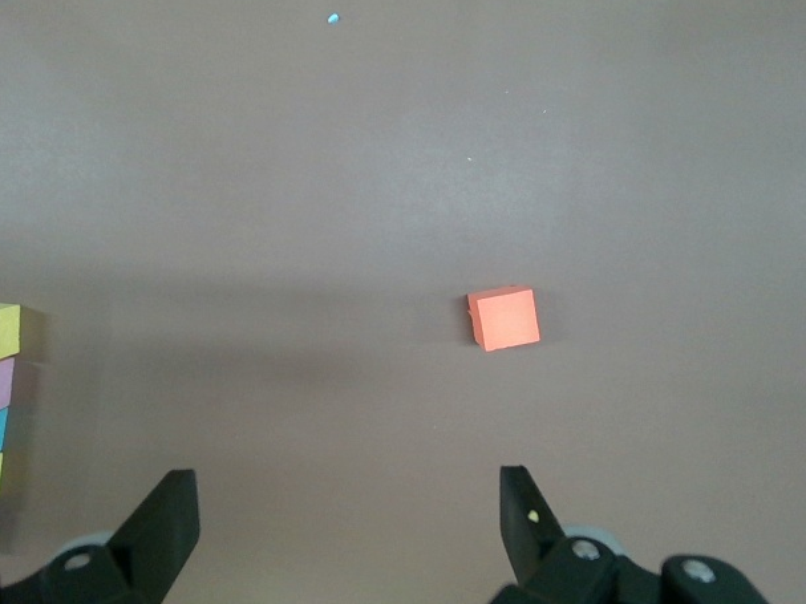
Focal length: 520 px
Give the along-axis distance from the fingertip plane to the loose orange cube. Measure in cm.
39.5cm
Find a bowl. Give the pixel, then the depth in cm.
The camera can't see the bowl from here.
